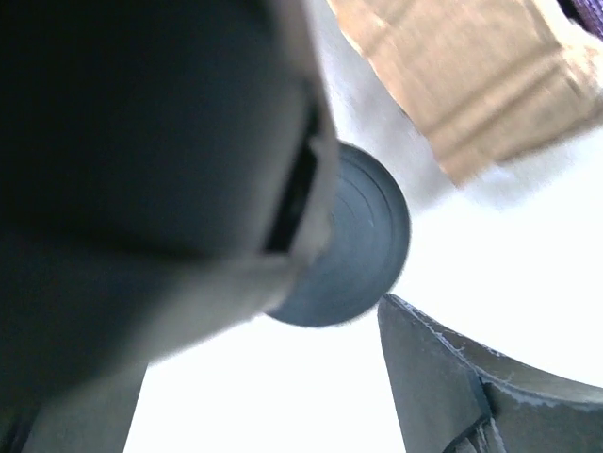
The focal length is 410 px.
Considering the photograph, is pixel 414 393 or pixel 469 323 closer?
pixel 414 393

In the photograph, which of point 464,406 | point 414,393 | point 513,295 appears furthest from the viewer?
point 513,295

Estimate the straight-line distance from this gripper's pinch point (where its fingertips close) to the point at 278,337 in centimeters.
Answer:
11.1

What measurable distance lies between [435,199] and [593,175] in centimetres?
8.2

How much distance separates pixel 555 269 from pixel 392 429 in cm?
13.0

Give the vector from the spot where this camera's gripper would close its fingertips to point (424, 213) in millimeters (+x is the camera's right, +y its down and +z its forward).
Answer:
(83, -32, 88)

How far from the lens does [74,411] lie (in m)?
0.086

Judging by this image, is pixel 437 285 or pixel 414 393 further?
pixel 437 285

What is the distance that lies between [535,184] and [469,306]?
7.6 centimetres

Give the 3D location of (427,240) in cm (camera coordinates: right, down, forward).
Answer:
(7.2, 0.8, 23.6)

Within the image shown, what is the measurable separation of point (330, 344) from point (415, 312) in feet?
0.467

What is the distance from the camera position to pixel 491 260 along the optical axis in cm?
23.1

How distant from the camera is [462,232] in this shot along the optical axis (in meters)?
0.233

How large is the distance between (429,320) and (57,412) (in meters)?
0.090

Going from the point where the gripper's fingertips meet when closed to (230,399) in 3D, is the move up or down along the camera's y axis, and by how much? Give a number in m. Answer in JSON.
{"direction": "down", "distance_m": 0.084}

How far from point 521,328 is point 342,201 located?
12.2cm

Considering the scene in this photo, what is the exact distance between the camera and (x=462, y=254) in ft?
0.766

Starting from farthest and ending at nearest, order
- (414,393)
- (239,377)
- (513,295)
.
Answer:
(239,377)
(513,295)
(414,393)

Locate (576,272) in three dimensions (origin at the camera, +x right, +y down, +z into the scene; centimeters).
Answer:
(14.9, 2.5, 22.5)

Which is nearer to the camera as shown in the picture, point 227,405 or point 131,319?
point 131,319

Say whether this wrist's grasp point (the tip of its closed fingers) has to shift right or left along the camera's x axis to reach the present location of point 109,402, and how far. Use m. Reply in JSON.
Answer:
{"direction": "left", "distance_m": 0.037}

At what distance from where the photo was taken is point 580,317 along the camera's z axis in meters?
0.225

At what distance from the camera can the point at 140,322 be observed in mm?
118

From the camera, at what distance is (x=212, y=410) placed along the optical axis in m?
0.257

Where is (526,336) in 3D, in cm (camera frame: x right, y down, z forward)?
(12.5, 6.1, 22.9)

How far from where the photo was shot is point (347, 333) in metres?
0.244

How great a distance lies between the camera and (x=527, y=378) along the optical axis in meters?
0.070
